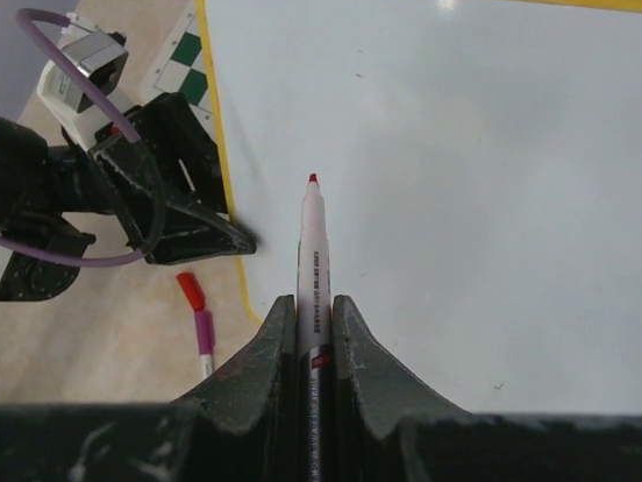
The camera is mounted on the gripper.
<question>Along the viewing direction, how far away is the spot at pixel (457, 378)? Reply in plain English.</question>
<answer>Relative to the camera, the spot at pixel (457, 378) sits at a depth of 340 mm.</answer>
<question>please estimate depth for the spot at pixel (321, 87)
Reply in plain English.</question>
<answer>The spot at pixel (321, 87) has a depth from the camera of 273 mm.</answer>
<question>the spot at pixel (290, 176) or the spot at pixel (1, 408) nearer to camera
Reply in plain English.</question>
<answer>Checking the spot at pixel (290, 176) against the spot at pixel (1, 408), the one with less depth is the spot at pixel (1, 408).</answer>
